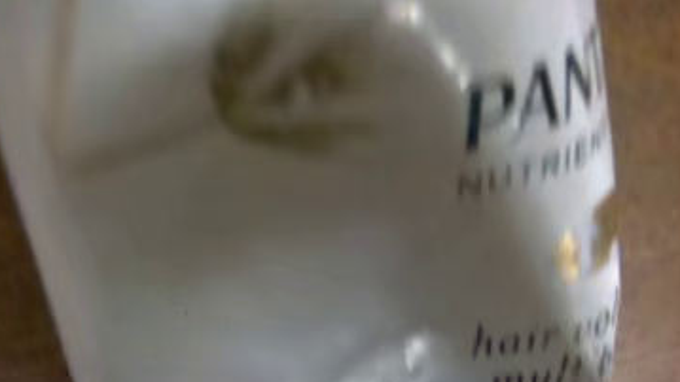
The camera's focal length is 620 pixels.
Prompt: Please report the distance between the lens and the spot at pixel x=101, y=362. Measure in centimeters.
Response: About 6.9 cm.

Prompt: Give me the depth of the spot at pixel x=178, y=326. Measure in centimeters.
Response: About 6.5 cm.

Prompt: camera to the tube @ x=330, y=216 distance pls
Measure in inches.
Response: About 2.5 in.

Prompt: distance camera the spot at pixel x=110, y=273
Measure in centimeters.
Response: About 6.6 cm.

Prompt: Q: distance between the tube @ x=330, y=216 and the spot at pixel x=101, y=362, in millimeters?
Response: About 31 mm.

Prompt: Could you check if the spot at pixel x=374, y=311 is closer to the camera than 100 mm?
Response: Yes.

